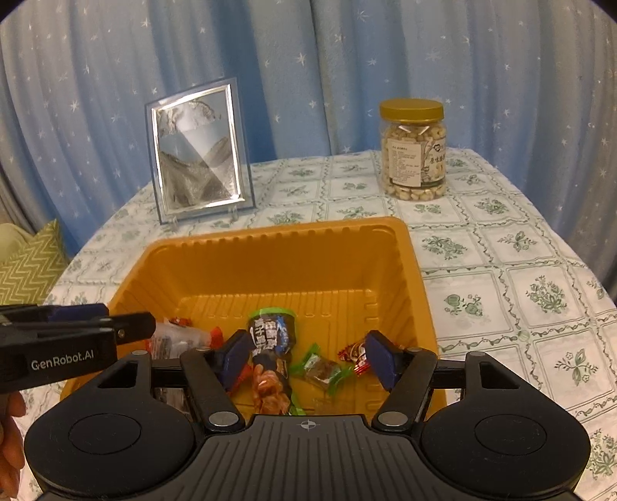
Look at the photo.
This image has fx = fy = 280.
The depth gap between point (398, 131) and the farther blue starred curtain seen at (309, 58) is 136 mm.
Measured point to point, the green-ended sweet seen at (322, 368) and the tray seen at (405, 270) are 95 mm apart.
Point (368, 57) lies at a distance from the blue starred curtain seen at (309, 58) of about 148 mm.
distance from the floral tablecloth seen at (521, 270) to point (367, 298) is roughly 180 mm
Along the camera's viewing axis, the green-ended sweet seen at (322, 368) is 208 mm out.
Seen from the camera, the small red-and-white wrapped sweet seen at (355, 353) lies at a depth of 207 mm.
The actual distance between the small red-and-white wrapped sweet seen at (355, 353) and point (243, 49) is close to 681 mm.
